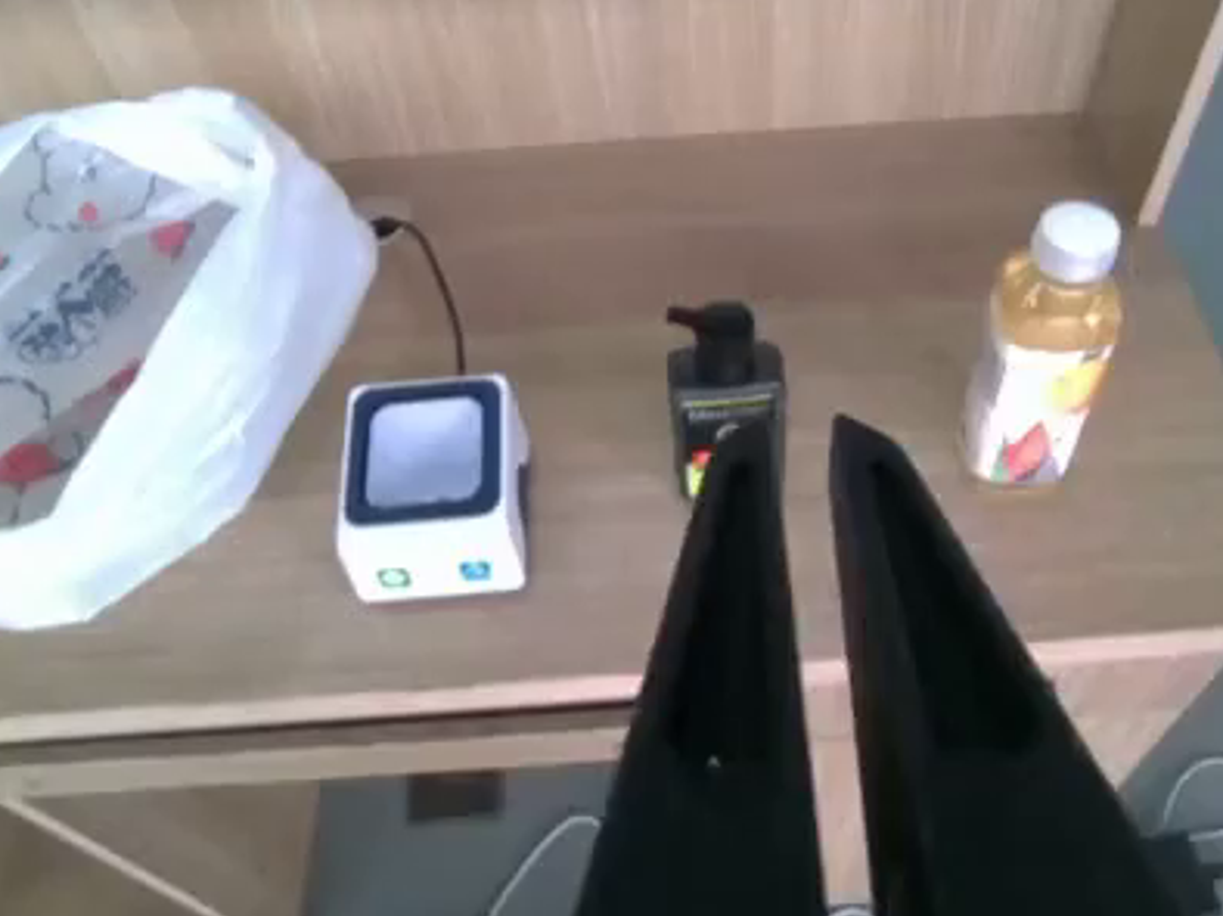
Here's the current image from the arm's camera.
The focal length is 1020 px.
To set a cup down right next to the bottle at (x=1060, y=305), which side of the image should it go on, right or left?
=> right
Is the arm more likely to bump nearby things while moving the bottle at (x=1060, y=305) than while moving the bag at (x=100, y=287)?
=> no
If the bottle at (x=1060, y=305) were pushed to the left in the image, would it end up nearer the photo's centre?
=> yes
